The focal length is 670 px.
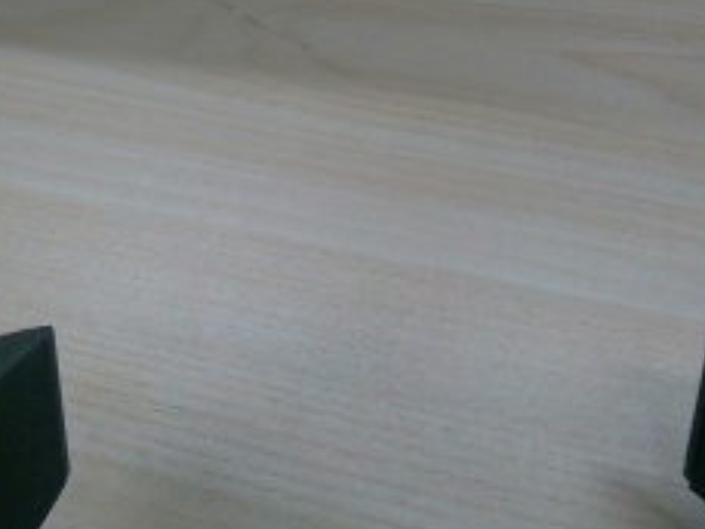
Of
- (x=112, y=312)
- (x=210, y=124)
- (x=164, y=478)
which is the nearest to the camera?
(x=164, y=478)

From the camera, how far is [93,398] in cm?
15.7

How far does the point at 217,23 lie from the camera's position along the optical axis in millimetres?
251

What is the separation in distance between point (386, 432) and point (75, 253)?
0.102m

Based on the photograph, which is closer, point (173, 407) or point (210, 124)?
point (173, 407)

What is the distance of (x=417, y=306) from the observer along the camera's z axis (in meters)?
0.169

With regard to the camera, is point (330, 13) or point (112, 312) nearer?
point (112, 312)

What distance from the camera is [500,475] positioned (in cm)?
14.1

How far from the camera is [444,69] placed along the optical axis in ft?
0.752

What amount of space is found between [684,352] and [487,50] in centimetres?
12.4

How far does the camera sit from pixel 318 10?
253mm

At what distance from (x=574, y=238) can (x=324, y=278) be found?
66 millimetres

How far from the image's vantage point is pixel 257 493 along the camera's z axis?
0.141 m

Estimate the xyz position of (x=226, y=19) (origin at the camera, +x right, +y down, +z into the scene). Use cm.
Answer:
(-4.7, -9.1, 25.2)

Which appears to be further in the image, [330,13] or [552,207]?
[330,13]

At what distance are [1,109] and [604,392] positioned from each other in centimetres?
20.8

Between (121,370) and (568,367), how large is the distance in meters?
0.107

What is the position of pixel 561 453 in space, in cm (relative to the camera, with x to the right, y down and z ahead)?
(4.5, 4.1, 14.4)

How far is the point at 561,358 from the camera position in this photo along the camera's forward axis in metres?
0.158

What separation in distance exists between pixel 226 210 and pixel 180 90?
0.059 m

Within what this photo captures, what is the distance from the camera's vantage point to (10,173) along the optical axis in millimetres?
206

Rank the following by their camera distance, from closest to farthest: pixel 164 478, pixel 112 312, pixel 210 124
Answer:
pixel 164 478, pixel 112 312, pixel 210 124

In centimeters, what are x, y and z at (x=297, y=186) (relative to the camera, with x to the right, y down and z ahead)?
(-1.7, -2.3, 19.9)
